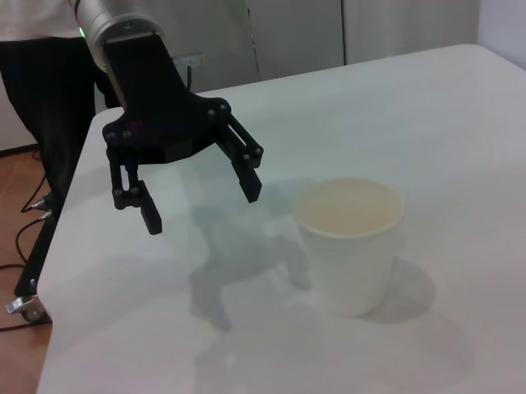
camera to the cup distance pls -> About 37.9 cm
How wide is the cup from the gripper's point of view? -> About 6.2 cm
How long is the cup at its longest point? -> About 10.3 cm
